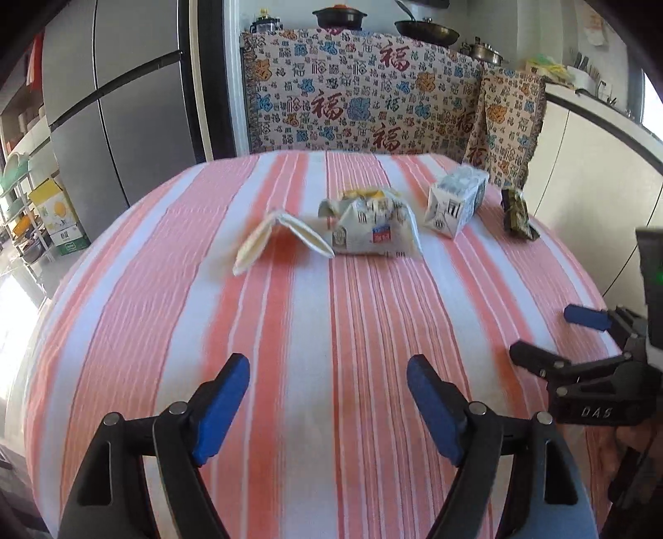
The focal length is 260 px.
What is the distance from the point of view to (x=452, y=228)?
0.223m

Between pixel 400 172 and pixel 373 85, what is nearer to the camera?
pixel 400 172

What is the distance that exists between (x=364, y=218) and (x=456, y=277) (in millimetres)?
92

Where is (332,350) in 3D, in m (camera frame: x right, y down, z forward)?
(0.003, 0.038, 0.148)

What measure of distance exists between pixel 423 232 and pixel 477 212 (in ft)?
0.358

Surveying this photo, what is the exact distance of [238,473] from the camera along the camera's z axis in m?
0.097

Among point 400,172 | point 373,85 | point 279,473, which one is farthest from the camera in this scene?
point 373,85

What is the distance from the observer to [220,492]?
88mm

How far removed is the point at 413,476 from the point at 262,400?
0.090m

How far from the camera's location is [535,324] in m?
0.160

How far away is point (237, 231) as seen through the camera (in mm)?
225

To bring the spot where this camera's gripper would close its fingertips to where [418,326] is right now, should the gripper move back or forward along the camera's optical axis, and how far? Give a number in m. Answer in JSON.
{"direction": "forward", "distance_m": 0.029}

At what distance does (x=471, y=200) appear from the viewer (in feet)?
0.720

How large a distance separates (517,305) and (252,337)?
21.2 centimetres

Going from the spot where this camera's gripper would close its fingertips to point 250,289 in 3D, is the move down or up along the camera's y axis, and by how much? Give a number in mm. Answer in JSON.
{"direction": "up", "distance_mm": 33}

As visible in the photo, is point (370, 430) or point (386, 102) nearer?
point (370, 430)

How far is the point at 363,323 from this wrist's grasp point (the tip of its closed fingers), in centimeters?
4.0

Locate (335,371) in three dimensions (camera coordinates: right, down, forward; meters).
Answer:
(0.005, 0.048, 0.139)

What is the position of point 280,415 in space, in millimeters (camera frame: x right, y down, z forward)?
(-25, 67, 121)

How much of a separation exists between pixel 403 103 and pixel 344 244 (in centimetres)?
91.5

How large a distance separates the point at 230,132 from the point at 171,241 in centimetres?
74.5

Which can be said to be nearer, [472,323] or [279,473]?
[279,473]

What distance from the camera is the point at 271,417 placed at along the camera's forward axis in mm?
119

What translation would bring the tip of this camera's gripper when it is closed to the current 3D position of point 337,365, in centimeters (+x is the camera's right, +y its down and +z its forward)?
(0.6, 1.0, 1.1)

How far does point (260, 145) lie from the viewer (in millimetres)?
849

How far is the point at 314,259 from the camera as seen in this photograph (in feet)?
0.659

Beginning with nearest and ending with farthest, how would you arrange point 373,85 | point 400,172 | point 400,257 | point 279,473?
point 279,473 < point 400,257 < point 400,172 < point 373,85
